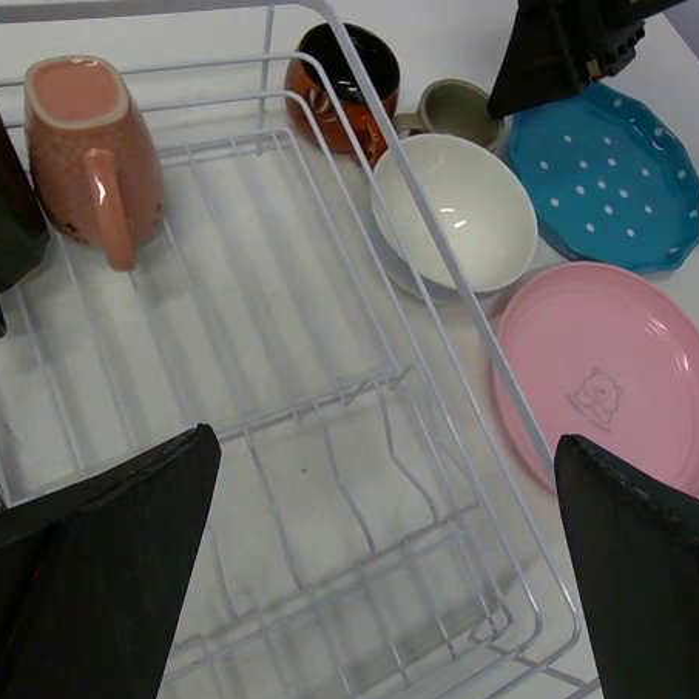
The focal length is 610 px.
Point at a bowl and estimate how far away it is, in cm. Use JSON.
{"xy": [480, 204], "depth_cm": 43.4}
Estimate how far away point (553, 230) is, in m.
0.478
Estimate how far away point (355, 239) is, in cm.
43.7
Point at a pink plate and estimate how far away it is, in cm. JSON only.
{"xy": [614, 369], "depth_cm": 46.5}
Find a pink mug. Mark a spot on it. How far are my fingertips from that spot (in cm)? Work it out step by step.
Where the fingertips would meet: pixel (384, 446), depth: about 14.9 cm
Pink mug: pixel (93, 155), depth: about 28.5 cm
Ahead = object depth - fingertip depth = 28.5 - 14.9 = 13.6 cm
Right of the fingertips: about -14.4 cm
Down from the fingertips: about -12.2 cm
Total distance = sqrt(ahead^2 + right^2 + down^2) = sqrt(13.6^2 + (-14.4)^2 + (-12.2)^2) = 23.3 cm
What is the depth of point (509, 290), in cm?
45.8
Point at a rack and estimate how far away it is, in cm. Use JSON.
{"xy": [364, 594], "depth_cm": 35.8}
